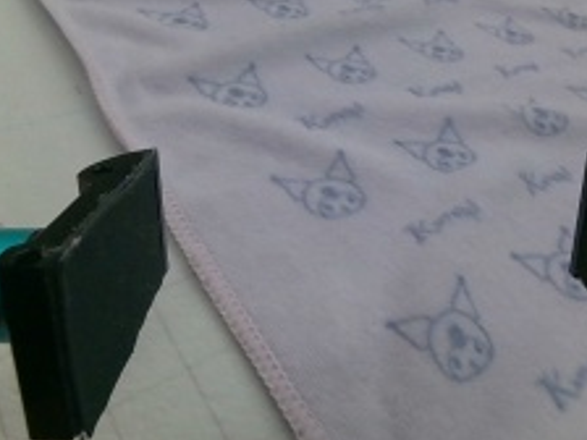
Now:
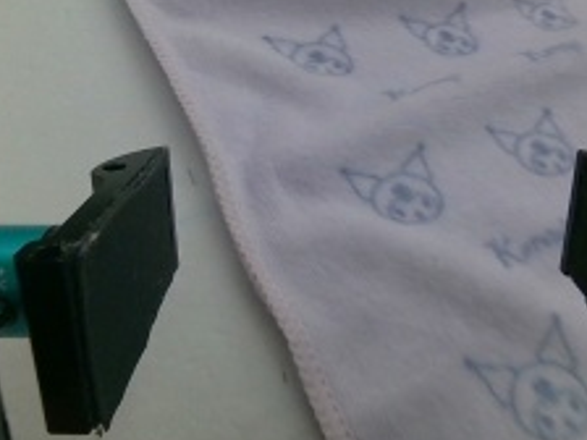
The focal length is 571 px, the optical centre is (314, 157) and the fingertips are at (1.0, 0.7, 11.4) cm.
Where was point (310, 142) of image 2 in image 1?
[167, 63]
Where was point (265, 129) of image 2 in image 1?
[135, 58]
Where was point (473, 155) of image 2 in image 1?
[293, 71]
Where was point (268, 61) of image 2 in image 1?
[140, 22]
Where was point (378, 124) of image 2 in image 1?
[220, 53]
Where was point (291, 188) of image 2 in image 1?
[151, 89]
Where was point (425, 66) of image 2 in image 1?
[264, 24]
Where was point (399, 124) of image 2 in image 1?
[237, 53]
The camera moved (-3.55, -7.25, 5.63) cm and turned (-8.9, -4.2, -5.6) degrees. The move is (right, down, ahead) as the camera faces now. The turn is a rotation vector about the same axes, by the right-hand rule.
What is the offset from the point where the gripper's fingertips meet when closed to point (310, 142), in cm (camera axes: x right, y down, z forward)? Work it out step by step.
In image 1: (167, 63)
Lens distortion: small
With the camera's turn undone = (167, 63) rotated by (8.9, 4.2, 5.6) degrees = (220, -41)
Shift in y = -41 − 142 = -183 px
Pixels from centre = -41 − 157 = -198 px
Depth = (focal length × move down − pixels from centre × move ahead) ÷ shift = (571 × (-7.25) − (-198) × 5.63) ÷ (-183) = (-4139.75 − (-1114.74)) ÷ (-183) = -3025.01 ÷ (-183) = 16.5 cm
Right of the camera = (x − centre x) × depth ÷ focal length = (310 − 314) × 16.5 ÷ 571 = -0.1 cm
Down from the camera = (y − centre y) × depth ÷ focal length = (142 − 157) × 16.5 ÷ 571 = -0.4 cm
Offset = (right, down, depth) − fingertips = (-0.1, -0.4, 16.5) − (1.0, 0.7, 11.4) = (-1.1, -1.1, 5.1) cm
Would the fingertips close on that exact spot? no
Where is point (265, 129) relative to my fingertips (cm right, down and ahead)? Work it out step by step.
In image 1: (135, 58)
Lens distortion: small
With the camera's turn undone = (135, 58) rotated by (8.9, 4.2, 5.6) degrees = (189, -49)
Shift in y = -49 − 129 = -178 px
Pixels from centre = -49 − 157 = -206 px
Depth = (focal length × move down − pixels from centre × move ahead) ÷ shift = (571 × (-7.25) − (-206) × 5.63) ÷ (-178) = (-4139.75 − (-1159.78)) ÷ (-178) = -2979.97 ÷ (-178) = 16.7 cm
Right of the camera = (x − centre x) × depth ÷ focal length = (265 − 314) × 16.7 ÷ 571 = -1.4 cm
Down from the camera = (y − centre y) × depth ÷ focal length = (129 − 157) × 16.7 ÷ 571 = -0.8 cm
Offset = (right, down, depth) − fingertips = (-1.4, -0.8, 16.7) − (1.0, 0.7, 11.4) = (-2.4, -1.5, 5.3) cm
Would the fingertips close on that exact spot? no
